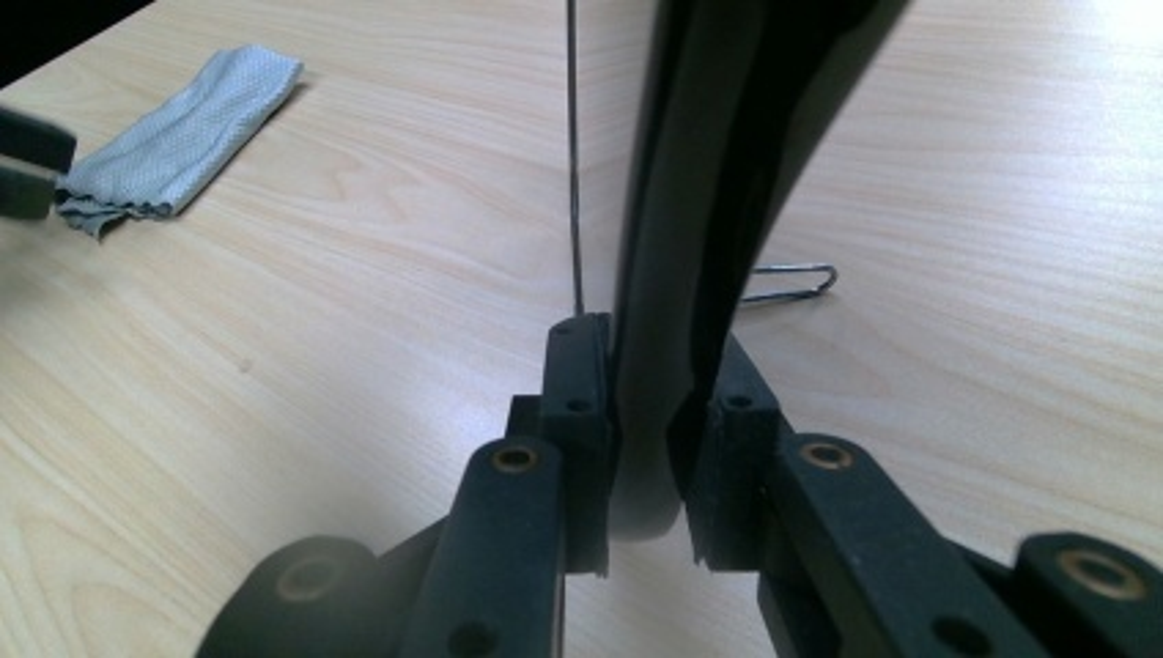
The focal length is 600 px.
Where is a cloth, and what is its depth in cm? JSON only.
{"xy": [176, 130], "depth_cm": 33.2}
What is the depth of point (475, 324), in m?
0.216
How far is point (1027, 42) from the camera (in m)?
0.258
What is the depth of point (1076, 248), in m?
0.191
